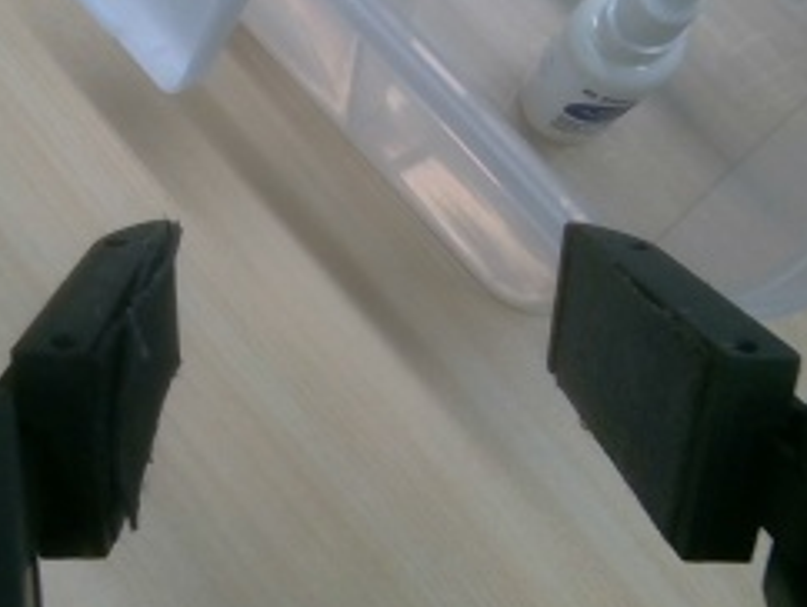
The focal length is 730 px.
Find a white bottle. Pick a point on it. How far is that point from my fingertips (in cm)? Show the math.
Where the fingertips would meet: at (356, 265), depth ≈ 11.2 cm
White bottle: at (611, 58), depth ≈ 18.3 cm
Ahead = object depth - fingertip depth = 18.3 - 11.2 = 7.1 cm
Right of the fingertips ≈ 7.0 cm
Down from the fingertips ≈ -4.8 cm
Straight-line distance = √(ahead² + right² + down²) = √(7.1² + 7.0² + (-4.8)²) = 11.1 cm
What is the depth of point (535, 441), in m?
0.224
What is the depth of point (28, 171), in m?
0.239
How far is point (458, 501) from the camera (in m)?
0.221
